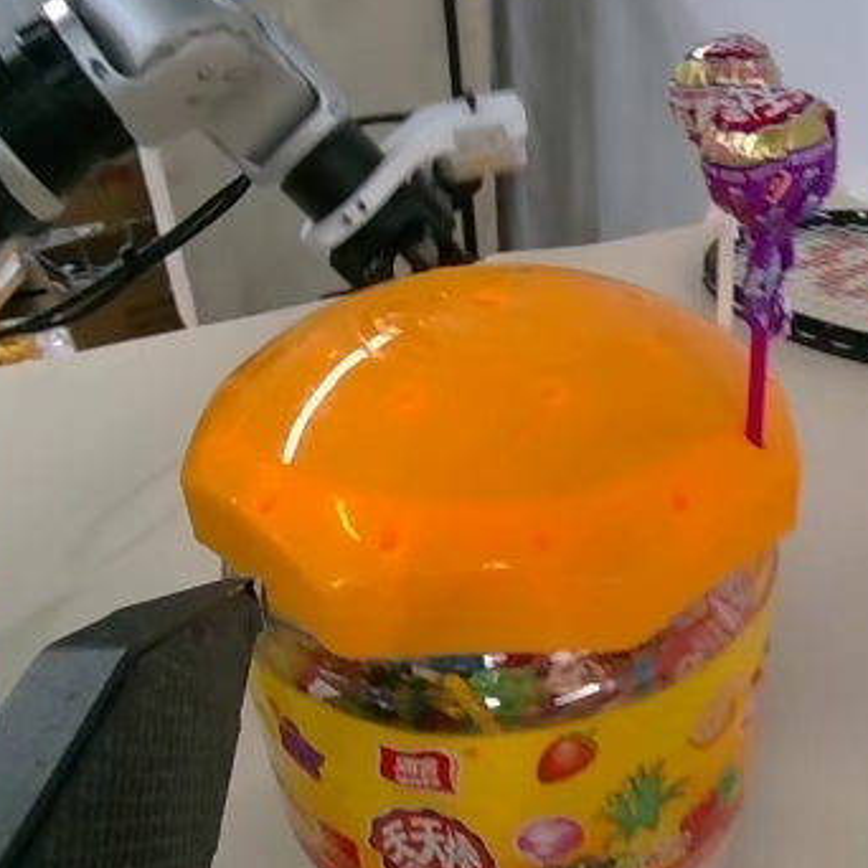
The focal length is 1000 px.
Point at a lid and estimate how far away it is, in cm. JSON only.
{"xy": [488, 455], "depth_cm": 19.6}
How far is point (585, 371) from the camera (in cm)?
20.9
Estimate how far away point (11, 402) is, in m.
0.634
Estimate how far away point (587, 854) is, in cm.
23.3
